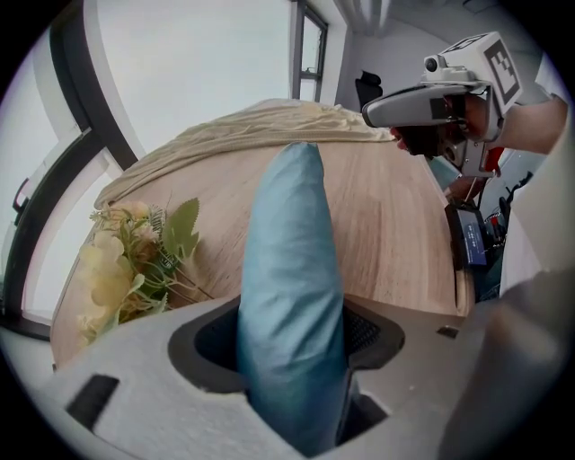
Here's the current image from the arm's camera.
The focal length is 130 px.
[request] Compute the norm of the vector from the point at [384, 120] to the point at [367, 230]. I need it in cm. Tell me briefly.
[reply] The real-world distance between the point at [384, 120] and the point at [367, 230] is approximately 12.3 centimeters.
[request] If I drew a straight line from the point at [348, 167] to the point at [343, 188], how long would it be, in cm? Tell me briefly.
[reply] The point at [348, 167] and the point at [343, 188] are 6.3 centimeters apart.
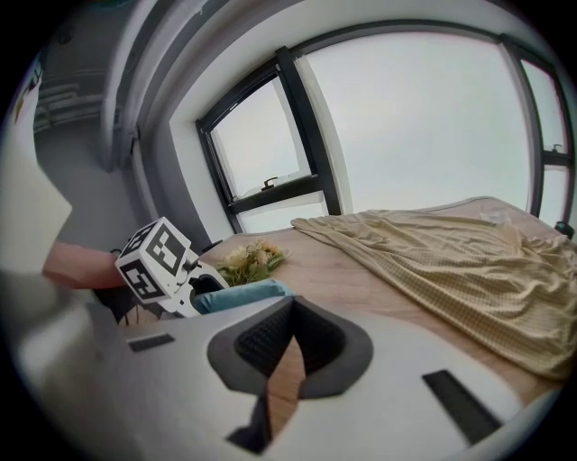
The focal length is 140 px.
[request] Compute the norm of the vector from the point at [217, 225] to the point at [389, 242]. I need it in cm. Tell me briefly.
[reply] The real-world distance between the point at [217, 225] and the point at [389, 242] is approximately 119.7 centimeters.
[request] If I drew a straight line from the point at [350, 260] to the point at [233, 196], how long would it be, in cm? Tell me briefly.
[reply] The point at [350, 260] and the point at [233, 196] are 118.7 centimeters apart.
